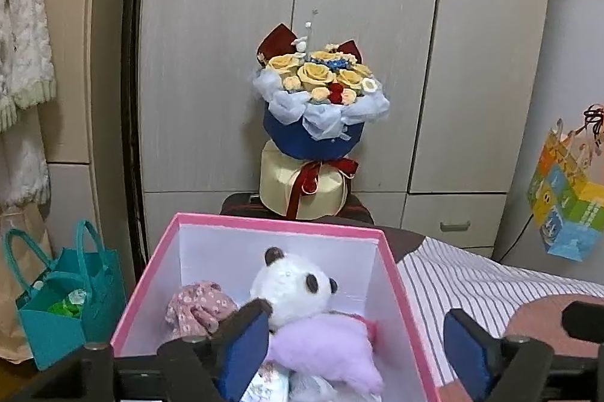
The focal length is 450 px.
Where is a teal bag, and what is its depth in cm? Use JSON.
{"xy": [53, 336], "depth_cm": 78.8}
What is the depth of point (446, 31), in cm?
106.1
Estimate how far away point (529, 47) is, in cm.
113.1
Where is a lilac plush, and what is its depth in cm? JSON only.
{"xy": [331, 347], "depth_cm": 32.1}
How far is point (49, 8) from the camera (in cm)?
86.5
